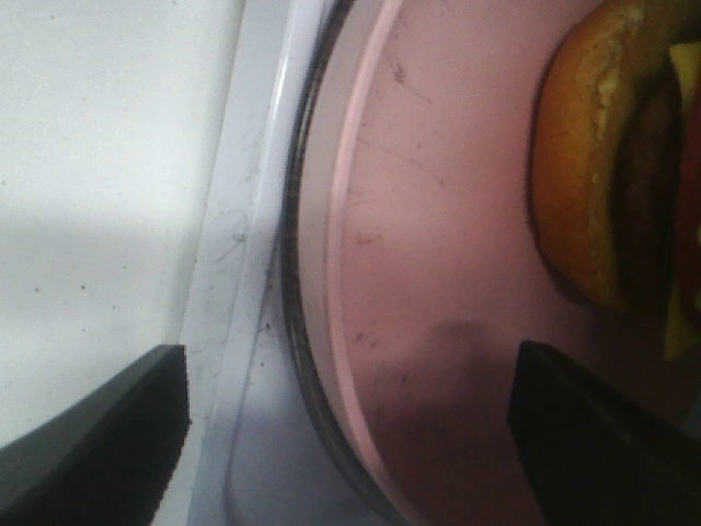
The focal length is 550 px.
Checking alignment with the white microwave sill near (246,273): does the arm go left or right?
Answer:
left
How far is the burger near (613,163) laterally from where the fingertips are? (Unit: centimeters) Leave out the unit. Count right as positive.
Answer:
7.3
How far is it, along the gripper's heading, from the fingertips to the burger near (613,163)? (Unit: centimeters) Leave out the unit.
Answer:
4.6
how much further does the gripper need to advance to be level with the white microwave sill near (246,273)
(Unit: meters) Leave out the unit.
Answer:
0.019
